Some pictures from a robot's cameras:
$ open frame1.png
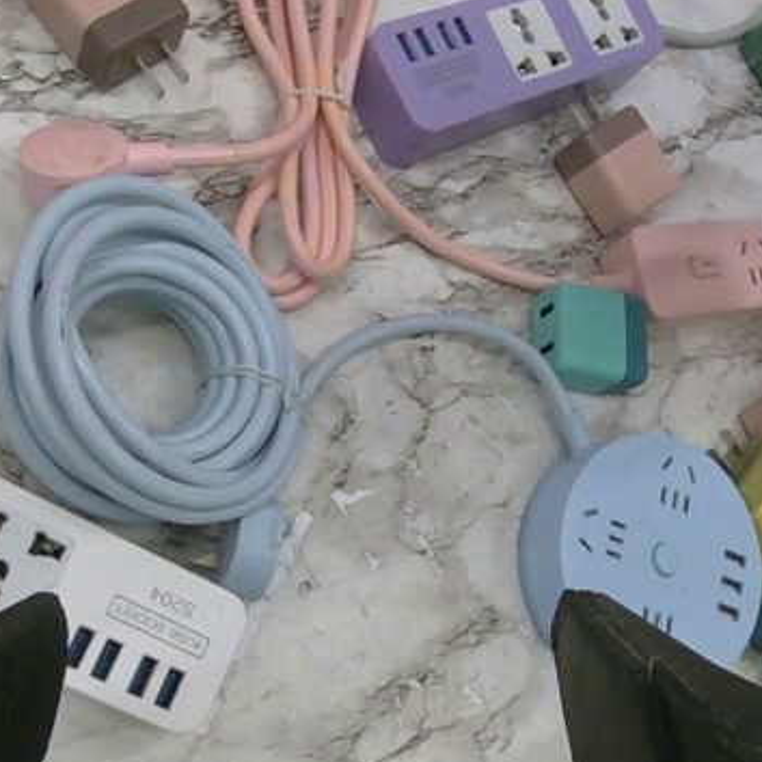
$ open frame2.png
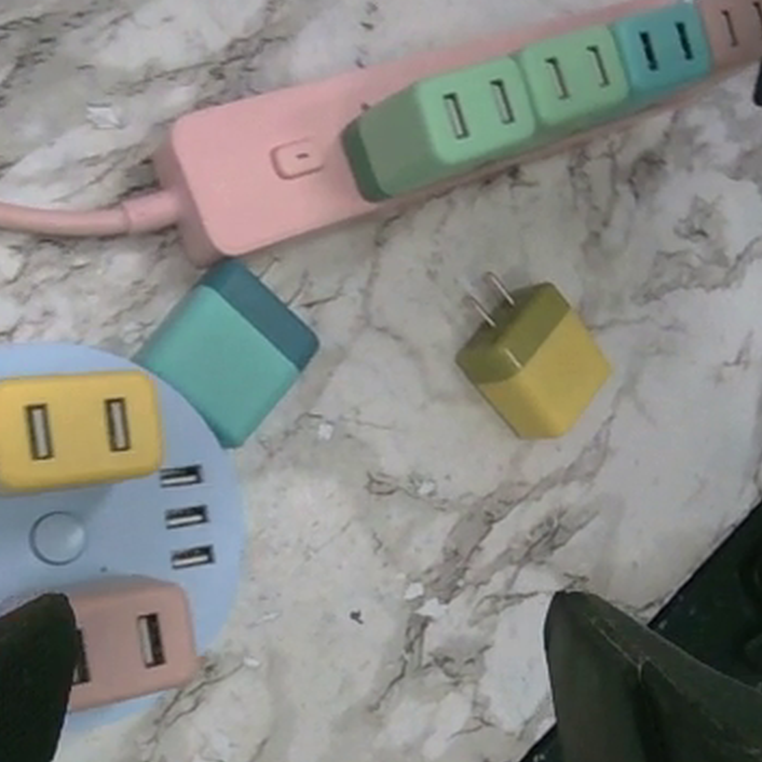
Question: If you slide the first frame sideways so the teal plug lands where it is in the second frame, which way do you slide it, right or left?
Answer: left

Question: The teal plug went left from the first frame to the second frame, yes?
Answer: yes

